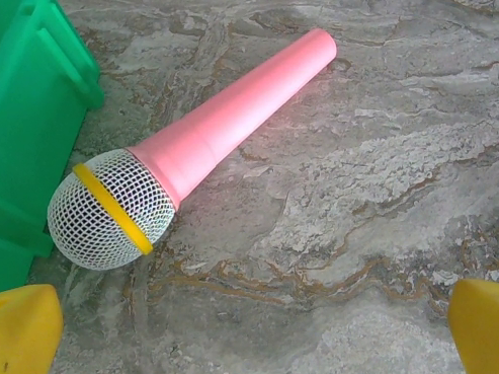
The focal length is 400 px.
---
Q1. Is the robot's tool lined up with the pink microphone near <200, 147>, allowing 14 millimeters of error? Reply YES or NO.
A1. NO.

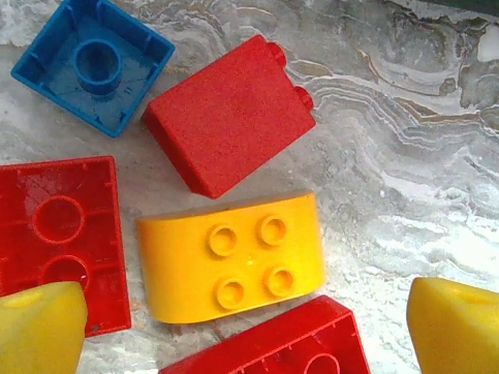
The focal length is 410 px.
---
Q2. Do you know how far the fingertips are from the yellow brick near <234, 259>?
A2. About 31 millimeters.

